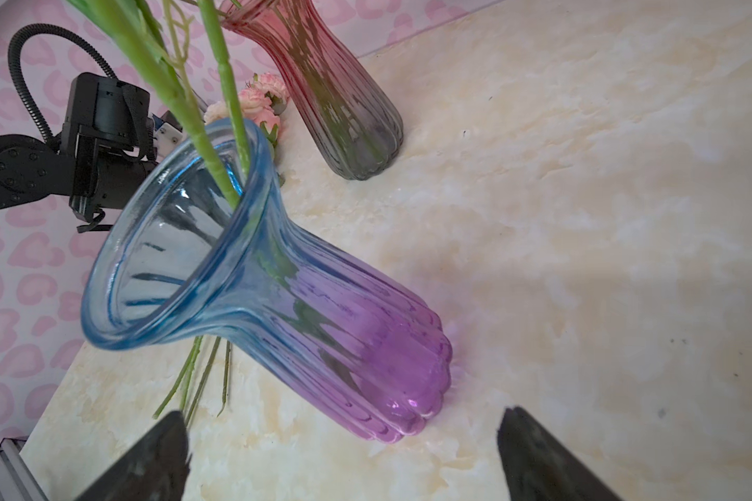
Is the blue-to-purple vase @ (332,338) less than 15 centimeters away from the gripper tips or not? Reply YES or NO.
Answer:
YES
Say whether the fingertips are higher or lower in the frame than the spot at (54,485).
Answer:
higher
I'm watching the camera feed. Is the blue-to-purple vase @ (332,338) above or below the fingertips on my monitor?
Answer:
above
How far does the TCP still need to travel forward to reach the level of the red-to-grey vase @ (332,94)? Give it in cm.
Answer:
31.6
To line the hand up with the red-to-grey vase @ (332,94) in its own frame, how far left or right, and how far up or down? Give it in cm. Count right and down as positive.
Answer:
-0.5, -4.2
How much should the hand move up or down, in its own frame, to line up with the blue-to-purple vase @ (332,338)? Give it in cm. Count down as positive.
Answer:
3.8
